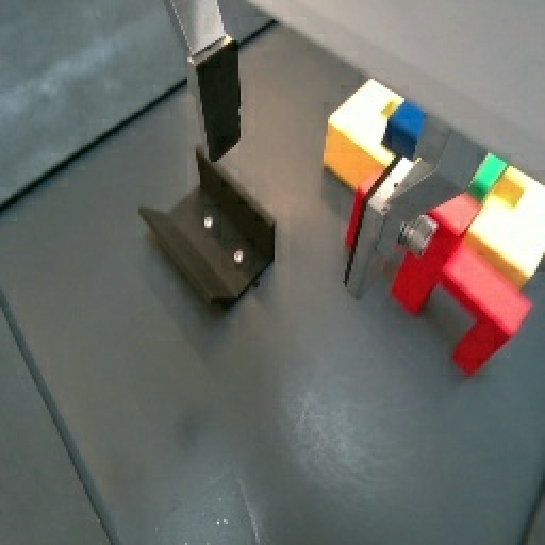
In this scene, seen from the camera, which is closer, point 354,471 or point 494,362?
point 354,471

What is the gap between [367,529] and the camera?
25.7cm

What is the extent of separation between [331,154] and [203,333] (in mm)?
221

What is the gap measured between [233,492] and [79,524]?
116 millimetres

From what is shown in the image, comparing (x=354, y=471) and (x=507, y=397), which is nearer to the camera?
(x=354, y=471)

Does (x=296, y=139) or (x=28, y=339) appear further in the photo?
(x=296, y=139)

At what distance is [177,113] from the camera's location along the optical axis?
470 mm

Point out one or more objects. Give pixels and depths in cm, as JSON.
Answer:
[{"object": "fixture", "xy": [213, 235], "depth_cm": 37.3}, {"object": "board", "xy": [299, 367], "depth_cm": 31.2}]

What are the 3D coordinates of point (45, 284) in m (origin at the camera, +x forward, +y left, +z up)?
(0.353, 0.236, -0.010)

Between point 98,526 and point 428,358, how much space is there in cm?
30.2

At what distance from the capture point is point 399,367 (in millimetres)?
312

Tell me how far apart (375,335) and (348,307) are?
3.4cm

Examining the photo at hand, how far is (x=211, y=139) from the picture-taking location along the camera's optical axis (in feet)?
0.575

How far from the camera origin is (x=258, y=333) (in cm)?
32.8

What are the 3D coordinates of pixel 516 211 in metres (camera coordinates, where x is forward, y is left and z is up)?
(0.319, -0.242, 0.044)

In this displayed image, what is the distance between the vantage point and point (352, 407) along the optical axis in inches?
11.68

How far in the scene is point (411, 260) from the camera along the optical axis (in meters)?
0.304

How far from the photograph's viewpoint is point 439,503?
26.4 cm
